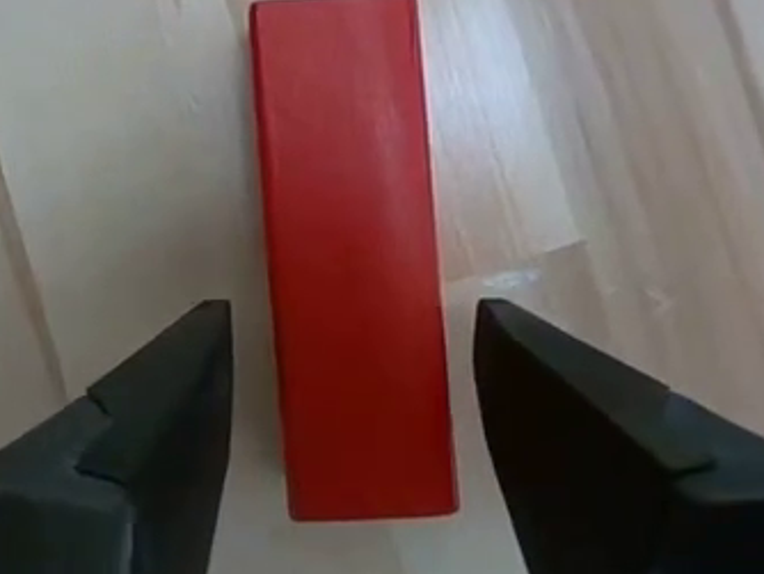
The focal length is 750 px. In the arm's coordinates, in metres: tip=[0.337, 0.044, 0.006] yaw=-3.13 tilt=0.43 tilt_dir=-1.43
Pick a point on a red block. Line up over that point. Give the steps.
Red block: pixel (351, 287)
Going straight down, the gripper lands at: (347, 333)
Gap right in the image ≈ 0.000 m
Gap up in the image ≈ 0.007 m
Image right, in the arm's axes = (cos(yaw), sin(yaw)) = (cos(-3.13), sin(-3.13)) = (-1.000, -0.012)
Image up, in the arm's axes = (-sin(yaw), cos(yaw)) = (0.012, -1.000)
Move = gap right * image right + gap up * image up = 0.000 * (-1.000, -0.012) + 0.007 * (0.012, -1.000) = (0.000, -0.007) m
New position = tip + move = (0.337, 0.044) + (0.000, -0.007) = (0.337, 0.037) m
Length of the move = sqrt(0.000^2 + (-0.007)^2) = 0.007 m
Lined up before the move (within 0.02 m)? 0.007 < 0.02, so yes
